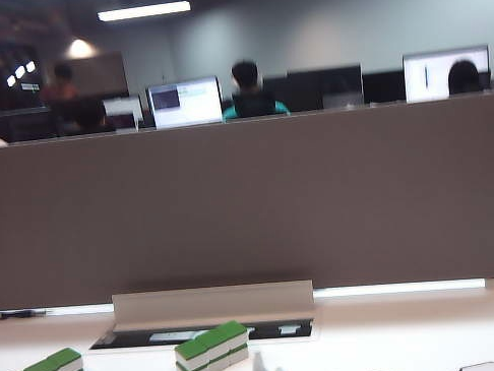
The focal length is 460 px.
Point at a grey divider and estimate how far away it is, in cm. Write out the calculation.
Location: (431, 190)
Opposite edges: (263, 120), (274, 280)
Size in pixels = sqrt((274 - 263)**2 + (280 - 120)**2) = 160 px
Actual size ~ 29.2 cm
Distance from the camera = focal length * actual size / size in pixels = 460 * 29.2 / 160 = 84.0 cm
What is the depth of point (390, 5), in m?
4.543
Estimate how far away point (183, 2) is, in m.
4.922
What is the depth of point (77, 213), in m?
0.835
